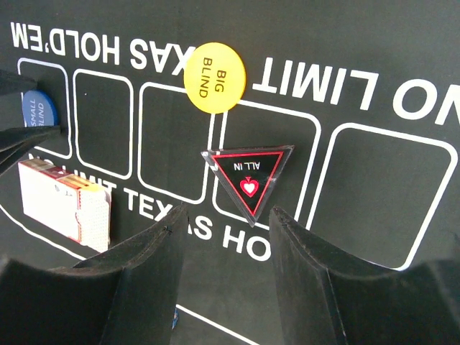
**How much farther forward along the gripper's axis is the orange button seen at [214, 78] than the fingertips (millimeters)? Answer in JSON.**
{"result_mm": 103}

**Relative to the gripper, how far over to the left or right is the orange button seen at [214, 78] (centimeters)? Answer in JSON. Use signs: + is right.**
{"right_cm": -1.0}

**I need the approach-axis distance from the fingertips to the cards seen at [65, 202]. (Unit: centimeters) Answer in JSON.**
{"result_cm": 8.2}

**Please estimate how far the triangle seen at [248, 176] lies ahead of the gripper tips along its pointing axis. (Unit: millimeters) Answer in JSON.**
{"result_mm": 55}

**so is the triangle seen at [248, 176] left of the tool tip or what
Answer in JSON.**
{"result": false}

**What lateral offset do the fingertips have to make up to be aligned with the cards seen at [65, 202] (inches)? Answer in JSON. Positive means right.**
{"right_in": -6.6}

